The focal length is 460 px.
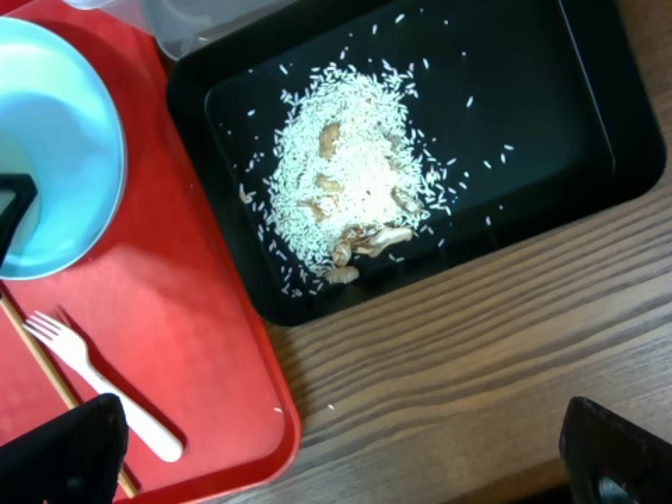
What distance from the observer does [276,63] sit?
0.32 m

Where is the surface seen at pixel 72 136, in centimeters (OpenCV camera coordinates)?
(-19.4, -8.5, 33.4)

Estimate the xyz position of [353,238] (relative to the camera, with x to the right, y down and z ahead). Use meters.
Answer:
(0.013, -0.009, 0.321)

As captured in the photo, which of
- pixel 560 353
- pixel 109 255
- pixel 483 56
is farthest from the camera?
pixel 109 255

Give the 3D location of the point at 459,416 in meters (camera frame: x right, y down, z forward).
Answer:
(0.092, 0.122, 0.336)

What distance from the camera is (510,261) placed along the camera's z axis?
31.7 centimetres

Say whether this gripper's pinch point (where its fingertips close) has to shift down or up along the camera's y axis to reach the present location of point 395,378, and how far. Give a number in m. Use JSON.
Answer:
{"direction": "down", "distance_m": 0.060}

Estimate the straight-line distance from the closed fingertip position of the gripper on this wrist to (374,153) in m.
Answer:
0.24

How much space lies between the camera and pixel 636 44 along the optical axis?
0.29 m

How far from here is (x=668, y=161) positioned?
294 mm

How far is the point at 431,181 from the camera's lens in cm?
31.2

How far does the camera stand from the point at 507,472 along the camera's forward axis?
0.34m

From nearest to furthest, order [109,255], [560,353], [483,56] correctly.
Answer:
1. [483,56]
2. [560,353]
3. [109,255]

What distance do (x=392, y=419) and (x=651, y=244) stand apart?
0.722ft

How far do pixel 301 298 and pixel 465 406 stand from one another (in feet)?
0.48

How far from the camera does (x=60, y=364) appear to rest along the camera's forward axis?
1.205 ft

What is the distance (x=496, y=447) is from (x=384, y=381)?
0.10 meters

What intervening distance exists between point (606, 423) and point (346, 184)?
251 millimetres

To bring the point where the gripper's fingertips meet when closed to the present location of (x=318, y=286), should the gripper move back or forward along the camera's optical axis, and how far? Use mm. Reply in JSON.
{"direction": "forward", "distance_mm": 238}

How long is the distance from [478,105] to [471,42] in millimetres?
41

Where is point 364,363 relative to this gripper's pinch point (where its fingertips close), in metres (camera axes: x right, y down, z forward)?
(0.020, 0.048, 0.245)

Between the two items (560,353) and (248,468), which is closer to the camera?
(560,353)

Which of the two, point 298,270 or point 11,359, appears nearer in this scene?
point 298,270

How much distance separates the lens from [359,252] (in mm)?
323

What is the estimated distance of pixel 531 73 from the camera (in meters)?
0.29

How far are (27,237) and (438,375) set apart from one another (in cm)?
31.5

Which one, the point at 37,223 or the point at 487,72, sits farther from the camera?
the point at 37,223
